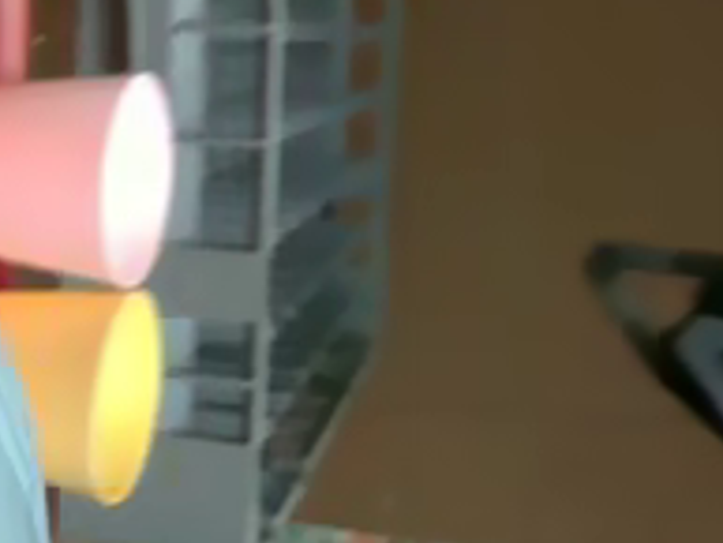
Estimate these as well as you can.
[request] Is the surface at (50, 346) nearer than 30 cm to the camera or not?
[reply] No
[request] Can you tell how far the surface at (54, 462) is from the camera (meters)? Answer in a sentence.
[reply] The camera sees the surface at (54, 462) at a depth of 0.404 m.
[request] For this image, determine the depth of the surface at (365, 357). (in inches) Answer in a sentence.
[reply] The surface at (365, 357) appears at a camera distance of 37.7 in.
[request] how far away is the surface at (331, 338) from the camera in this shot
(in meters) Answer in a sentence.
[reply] The surface at (331, 338) lies at roughly 0.874 m from the camera.
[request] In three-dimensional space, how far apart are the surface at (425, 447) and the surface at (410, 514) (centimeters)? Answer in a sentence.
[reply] The distance separating the surface at (425, 447) and the surface at (410, 514) is roughly 6.3 cm.
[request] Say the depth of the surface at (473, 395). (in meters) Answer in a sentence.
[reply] The estimated depth of the surface at (473, 395) from the camera is 1.060 m.
